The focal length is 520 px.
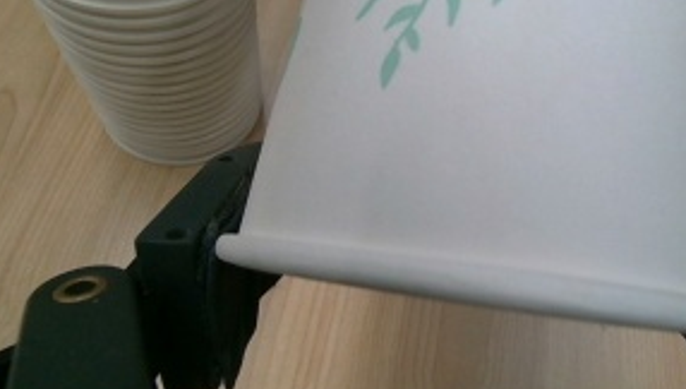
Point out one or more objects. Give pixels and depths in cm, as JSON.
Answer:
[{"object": "cup", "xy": [512, 87], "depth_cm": 5.6}]

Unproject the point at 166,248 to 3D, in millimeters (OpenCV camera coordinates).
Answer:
(-22, 7, 70)

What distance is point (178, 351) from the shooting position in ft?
0.24

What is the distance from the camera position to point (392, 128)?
0.06m

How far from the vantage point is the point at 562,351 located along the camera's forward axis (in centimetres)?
21.7

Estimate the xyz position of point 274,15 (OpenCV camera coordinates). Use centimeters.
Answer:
(-3.6, -9.7, 28.3)

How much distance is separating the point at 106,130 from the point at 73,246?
0.168 feet

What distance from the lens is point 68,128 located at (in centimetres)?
24.3

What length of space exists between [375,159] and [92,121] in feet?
0.72

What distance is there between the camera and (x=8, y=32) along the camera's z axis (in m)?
0.26

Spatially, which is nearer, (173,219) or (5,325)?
(173,219)

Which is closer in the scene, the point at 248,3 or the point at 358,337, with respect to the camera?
the point at 248,3

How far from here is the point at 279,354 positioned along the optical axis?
0.21 metres

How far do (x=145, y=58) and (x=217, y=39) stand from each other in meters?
0.02

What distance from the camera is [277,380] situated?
0.671 feet

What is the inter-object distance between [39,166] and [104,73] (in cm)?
7.4

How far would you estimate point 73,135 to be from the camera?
242mm

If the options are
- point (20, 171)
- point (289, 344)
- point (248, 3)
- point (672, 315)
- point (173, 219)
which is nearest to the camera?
point (672, 315)
